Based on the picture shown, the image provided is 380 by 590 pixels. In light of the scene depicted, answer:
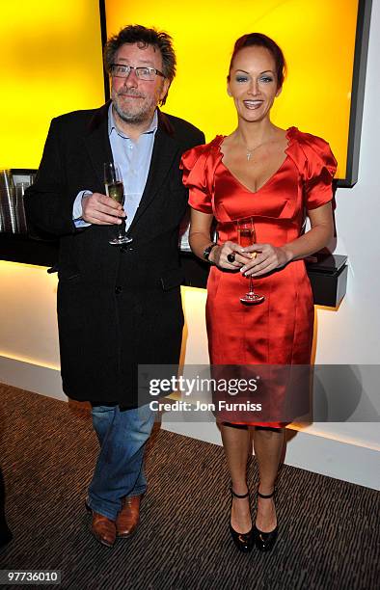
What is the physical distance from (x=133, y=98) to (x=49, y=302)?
1904mm

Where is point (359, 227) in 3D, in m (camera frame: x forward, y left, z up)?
(2.41, -0.76, 0.30)

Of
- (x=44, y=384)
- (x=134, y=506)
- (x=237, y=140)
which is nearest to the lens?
(x=237, y=140)

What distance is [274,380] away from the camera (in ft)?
6.70

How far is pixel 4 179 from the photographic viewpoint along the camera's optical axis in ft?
9.67

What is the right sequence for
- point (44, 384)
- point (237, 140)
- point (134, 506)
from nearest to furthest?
point (237, 140)
point (134, 506)
point (44, 384)

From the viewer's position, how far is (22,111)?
3141 mm

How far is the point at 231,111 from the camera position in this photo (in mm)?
2461

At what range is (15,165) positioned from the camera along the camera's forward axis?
3246 mm

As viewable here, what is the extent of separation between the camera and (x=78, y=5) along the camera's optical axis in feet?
9.02

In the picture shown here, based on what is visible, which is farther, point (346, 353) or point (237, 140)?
point (346, 353)

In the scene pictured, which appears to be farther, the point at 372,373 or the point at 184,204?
the point at 372,373

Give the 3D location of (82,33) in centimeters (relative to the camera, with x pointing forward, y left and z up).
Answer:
(279, 56, 136)

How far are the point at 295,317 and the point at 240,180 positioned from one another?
0.54m

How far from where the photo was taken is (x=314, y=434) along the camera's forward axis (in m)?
2.77

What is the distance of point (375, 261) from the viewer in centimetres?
242

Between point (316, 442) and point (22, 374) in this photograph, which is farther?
point (22, 374)

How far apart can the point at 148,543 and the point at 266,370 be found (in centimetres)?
92

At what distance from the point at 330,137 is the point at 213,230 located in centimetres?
64

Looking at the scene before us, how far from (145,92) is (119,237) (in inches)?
19.9

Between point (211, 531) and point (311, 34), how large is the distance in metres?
2.13

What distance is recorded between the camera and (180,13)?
243 centimetres

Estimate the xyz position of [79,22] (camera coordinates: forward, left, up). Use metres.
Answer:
(2.77, 0.57, 1.41)
